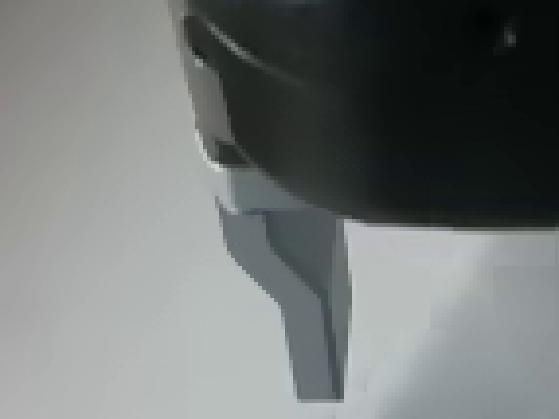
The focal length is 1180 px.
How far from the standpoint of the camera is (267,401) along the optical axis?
350 mm

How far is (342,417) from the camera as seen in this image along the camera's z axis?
0.34m

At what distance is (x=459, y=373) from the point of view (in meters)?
0.33

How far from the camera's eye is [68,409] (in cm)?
37.8

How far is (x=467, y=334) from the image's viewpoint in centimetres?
33.7

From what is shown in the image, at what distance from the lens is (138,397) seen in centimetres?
37.0

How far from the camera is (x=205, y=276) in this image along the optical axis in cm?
39.1

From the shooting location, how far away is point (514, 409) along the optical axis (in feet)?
1.04

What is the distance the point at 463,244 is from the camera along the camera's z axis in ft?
1.18
